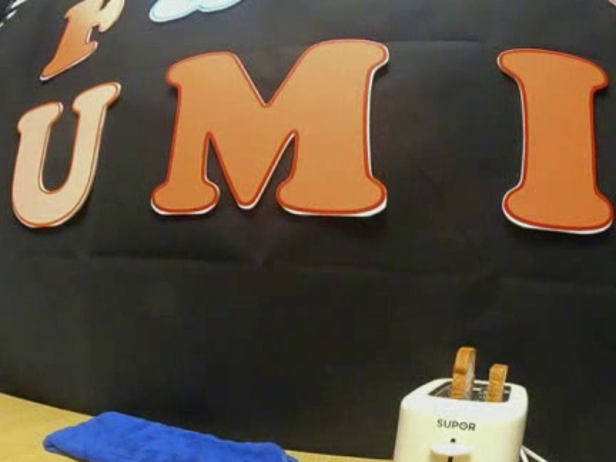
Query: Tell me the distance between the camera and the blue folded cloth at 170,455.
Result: 0.504 m
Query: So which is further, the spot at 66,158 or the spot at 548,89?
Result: The spot at 66,158
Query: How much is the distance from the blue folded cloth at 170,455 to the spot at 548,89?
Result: 0.745 m
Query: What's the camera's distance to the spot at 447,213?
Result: 0.559 m
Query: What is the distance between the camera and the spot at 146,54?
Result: 0.768 m
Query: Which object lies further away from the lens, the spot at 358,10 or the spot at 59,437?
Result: The spot at 358,10
